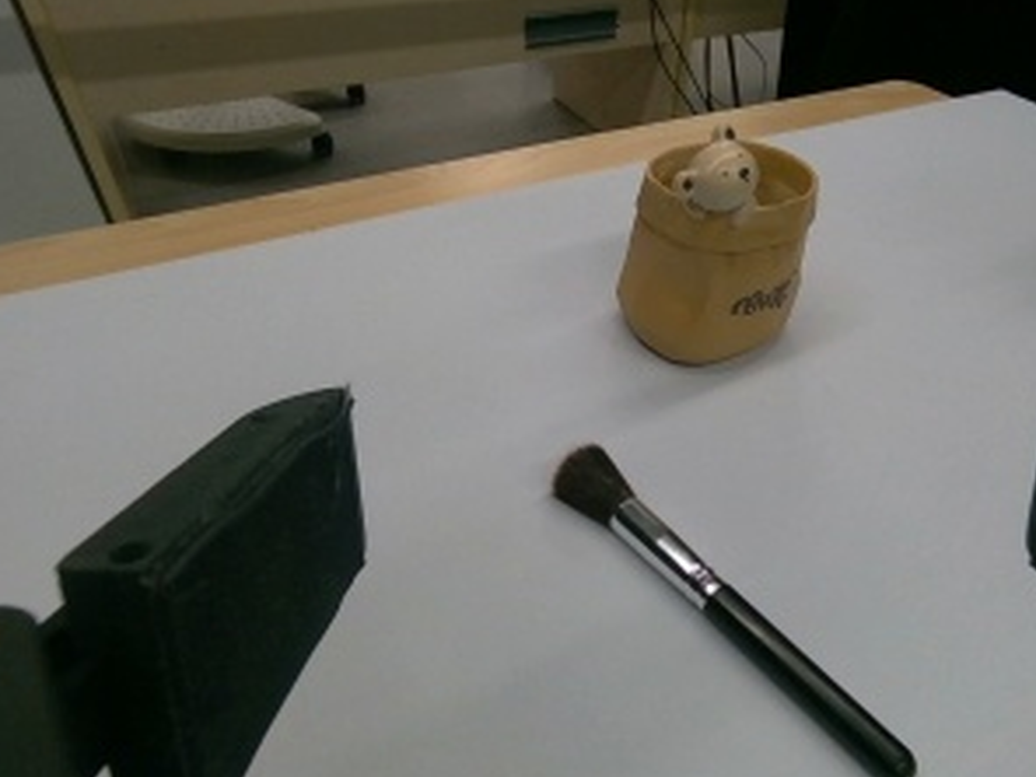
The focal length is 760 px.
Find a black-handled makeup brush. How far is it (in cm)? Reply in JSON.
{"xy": [593, 488], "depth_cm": 27.3}
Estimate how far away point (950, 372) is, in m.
0.35
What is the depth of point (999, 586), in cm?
26.4
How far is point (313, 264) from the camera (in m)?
0.40
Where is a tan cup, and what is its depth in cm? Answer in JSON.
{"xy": [712, 271], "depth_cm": 31.6}
